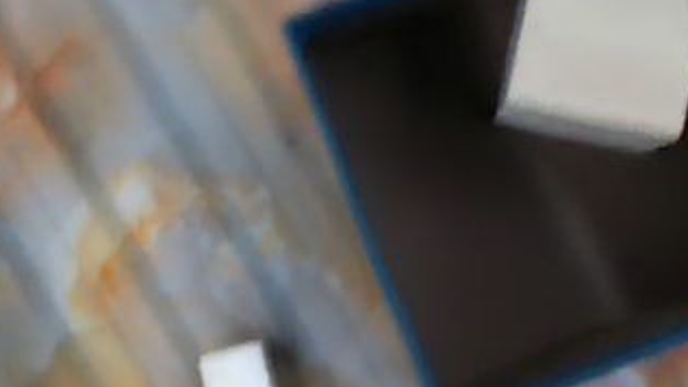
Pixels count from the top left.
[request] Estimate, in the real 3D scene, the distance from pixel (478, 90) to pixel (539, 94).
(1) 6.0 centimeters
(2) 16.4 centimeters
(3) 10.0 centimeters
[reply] 1
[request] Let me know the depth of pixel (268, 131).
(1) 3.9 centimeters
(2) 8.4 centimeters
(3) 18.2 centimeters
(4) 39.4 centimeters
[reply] 4
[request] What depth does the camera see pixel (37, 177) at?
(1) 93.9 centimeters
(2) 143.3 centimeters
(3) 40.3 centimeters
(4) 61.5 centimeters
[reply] 3
